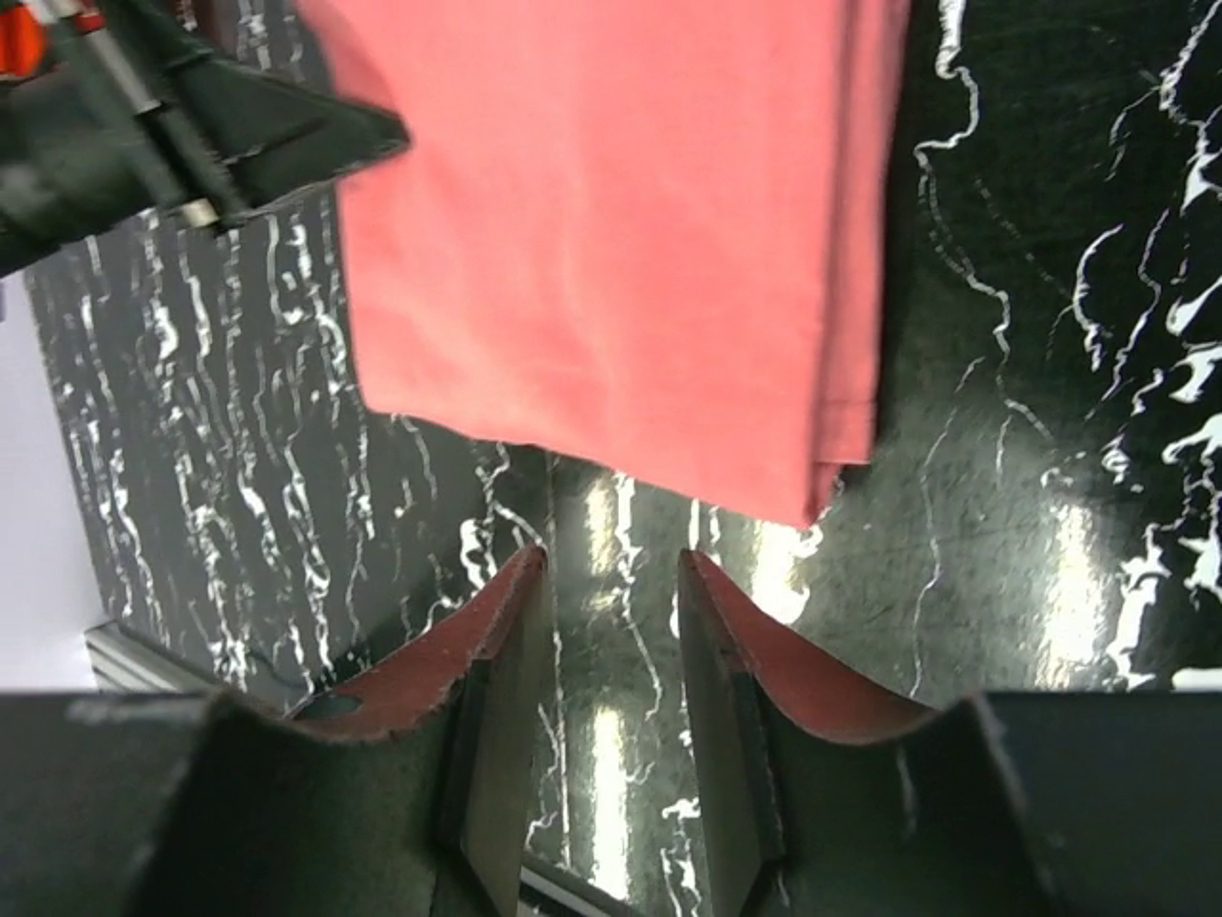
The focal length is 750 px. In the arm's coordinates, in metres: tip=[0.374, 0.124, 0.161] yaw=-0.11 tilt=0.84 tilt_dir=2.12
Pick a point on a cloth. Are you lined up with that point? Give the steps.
Cloth: at (617, 258)
Spot straight below the gripper: (831, 448)
Gap right in the picture ≈ -0.074 m
Gap up in the picture ≈ 0.062 m
Picture right, in the arm's axes = (cos(yaw), sin(yaw)) = (cos(-0.11), sin(-0.11)) = (0.994, -0.110)
Picture up, in the arm's axes = (-sin(yaw), cos(yaw)) = (0.110, 0.994)
Move = gap right * picture right + gap up * picture up = -0.074 * (0.994, -0.110) + 0.062 * (0.110, 0.994) = (-0.067, 0.070) m
Goal = tip + move = (0.374, 0.124) + (-0.067, 0.070) = (0.307, 0.194) m
Distance to move = sqrt((-0.067)^2 + 0.070^2) = 0.097 m
Lined up (within 0.02 m)? 0.097 >= 0.02, so no
